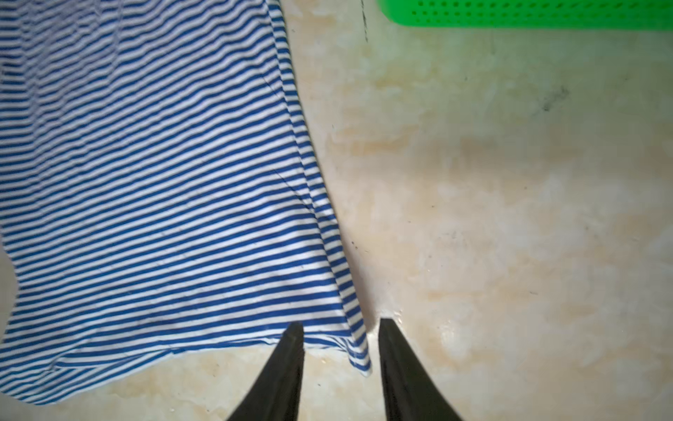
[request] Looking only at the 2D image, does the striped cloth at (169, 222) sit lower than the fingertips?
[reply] No.
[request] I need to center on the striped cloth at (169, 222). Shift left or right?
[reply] Left.
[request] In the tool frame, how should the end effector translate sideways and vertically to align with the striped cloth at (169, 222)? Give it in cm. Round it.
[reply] 18 centimeters left / 4 centimeters down.
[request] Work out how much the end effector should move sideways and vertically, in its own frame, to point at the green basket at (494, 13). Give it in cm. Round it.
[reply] 11 centimeters right / 13 centimeters up.
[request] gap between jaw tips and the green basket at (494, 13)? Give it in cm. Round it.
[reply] 22 centimeters.
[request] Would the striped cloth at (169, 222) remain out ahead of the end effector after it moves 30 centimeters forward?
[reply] No.
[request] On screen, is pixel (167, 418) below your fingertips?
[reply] Yes.
